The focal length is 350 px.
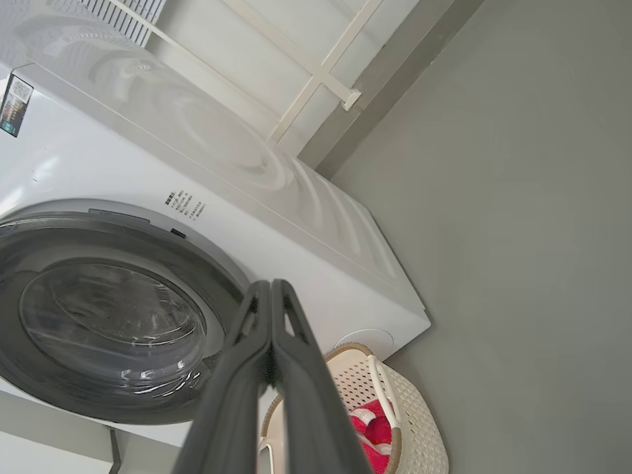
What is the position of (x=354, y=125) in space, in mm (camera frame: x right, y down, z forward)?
(119, -374, 1243)

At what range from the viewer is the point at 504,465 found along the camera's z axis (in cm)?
46.2

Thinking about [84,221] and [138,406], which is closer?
[84,221]

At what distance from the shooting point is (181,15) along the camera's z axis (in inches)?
47.83

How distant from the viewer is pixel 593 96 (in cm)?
66.3

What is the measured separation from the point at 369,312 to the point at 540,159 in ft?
1.335

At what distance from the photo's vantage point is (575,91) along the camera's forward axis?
0.698m

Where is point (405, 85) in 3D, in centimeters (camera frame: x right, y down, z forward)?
(27.2, -47.9, 120.0)

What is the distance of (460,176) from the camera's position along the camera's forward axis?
2.664 feet

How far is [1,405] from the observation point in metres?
1.499

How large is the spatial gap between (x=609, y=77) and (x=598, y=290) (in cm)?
38.7

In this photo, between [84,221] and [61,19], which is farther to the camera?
[61,19]

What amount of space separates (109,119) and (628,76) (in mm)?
783

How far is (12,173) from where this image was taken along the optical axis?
38.1cm

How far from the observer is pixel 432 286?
0.710m

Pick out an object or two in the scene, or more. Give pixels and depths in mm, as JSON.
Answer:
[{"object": "whole washing machine", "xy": [88, 155], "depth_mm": 388}]

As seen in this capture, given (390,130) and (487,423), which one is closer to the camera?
(487,423)

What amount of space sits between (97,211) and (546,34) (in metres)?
0.953
